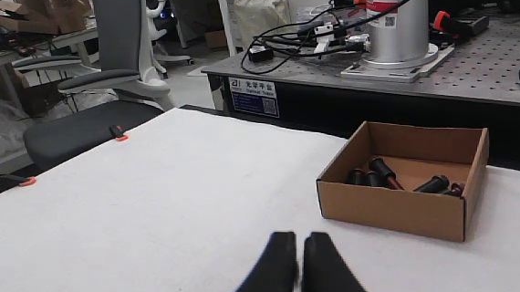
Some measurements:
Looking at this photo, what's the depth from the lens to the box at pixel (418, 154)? I'd say 56.8 centimeters.
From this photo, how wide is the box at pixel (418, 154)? I'd put it at 15.9 centimeters.
